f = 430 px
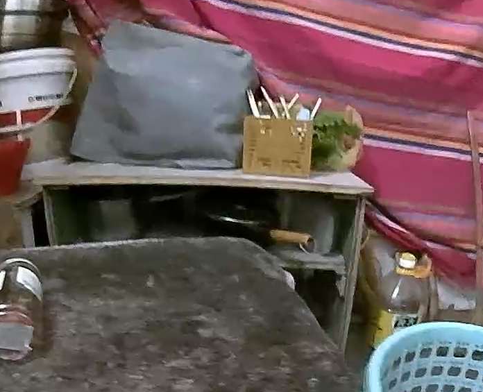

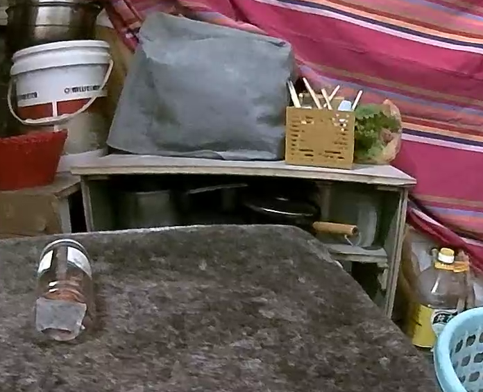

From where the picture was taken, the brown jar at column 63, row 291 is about 33 centimetres away.
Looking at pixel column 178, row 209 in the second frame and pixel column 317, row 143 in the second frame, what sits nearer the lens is pixel column 317, row 143 in the second frame.
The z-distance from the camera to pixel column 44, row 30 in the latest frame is 104 centimetres.
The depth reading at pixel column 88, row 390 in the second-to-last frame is 29 centimetres.
